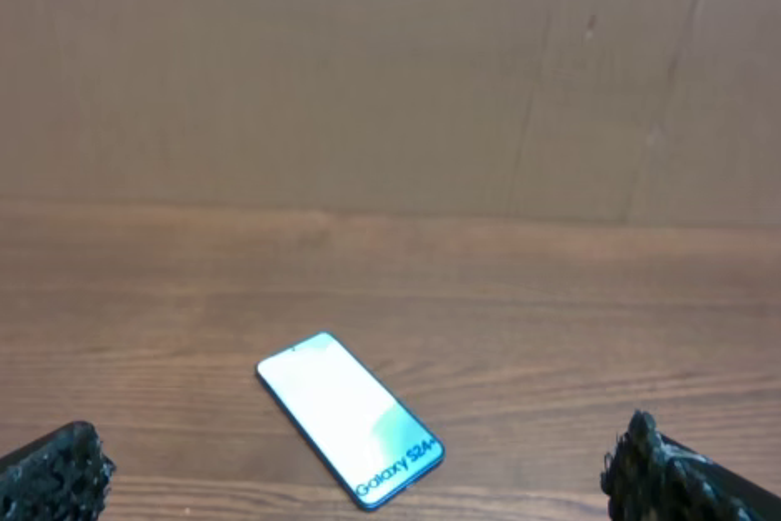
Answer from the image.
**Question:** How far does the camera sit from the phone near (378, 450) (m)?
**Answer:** 0.386 m

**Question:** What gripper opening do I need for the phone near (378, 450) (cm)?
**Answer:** 7.2 cm

